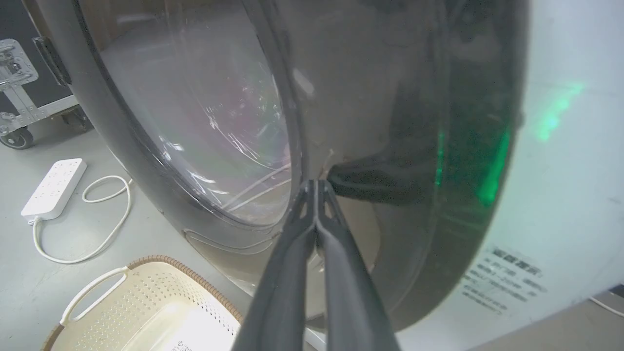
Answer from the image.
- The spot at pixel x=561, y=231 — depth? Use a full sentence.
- The range from the camera to the spot at pixel x=561, y=231 is 8.8 centimeters.
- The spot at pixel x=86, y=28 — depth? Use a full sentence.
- The range from the camera to the spot at pixel x=86, y=28 is 25.4 centimeters.
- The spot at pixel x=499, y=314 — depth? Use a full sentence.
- The range from the camera to the spot at pixel x=499, y=314 is 12.8 centimeters.
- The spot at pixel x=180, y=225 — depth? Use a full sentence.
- The range from the camera to the spot at pixel x=180, y=225 is 33.9 centimeters.
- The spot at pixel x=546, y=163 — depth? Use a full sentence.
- The range from the camera to the spot at pixel x=546, y=163 is 8.1 centimeters.
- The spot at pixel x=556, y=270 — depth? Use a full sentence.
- The range from the camera to the spot at pixel x=556, y=270 is 9.6 centimeters.
